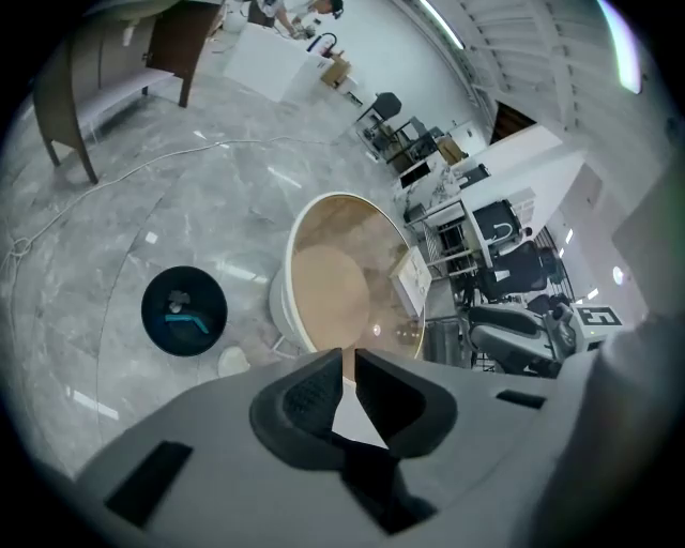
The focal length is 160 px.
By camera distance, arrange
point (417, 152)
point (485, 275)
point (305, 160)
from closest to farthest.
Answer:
1. point (305, 160)
2. point (485, 275)
3. point (417, 152)

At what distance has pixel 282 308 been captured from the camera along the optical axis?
0.510 m

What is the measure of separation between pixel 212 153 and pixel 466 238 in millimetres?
2100

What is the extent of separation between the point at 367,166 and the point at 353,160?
0.911 ft

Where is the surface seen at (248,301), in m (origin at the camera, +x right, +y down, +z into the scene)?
(-0.386, 0.117, 0.596)

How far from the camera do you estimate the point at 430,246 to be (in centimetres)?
169.1

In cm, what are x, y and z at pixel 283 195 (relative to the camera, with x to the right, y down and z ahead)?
(-35.1, -44.5, 84.8)

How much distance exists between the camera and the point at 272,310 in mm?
579

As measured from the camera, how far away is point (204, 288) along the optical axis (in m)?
0.395

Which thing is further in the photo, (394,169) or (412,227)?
(394,169)

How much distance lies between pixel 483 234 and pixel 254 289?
7.675ft

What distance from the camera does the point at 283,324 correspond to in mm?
546

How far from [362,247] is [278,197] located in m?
0.563

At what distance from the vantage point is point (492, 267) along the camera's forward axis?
137.5cm

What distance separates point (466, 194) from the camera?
163.2 centimetres

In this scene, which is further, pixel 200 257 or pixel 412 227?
pixel 412 227

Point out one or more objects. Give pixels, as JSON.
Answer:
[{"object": "bin", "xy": [184, 311]}]

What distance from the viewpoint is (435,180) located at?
1619 millimetres
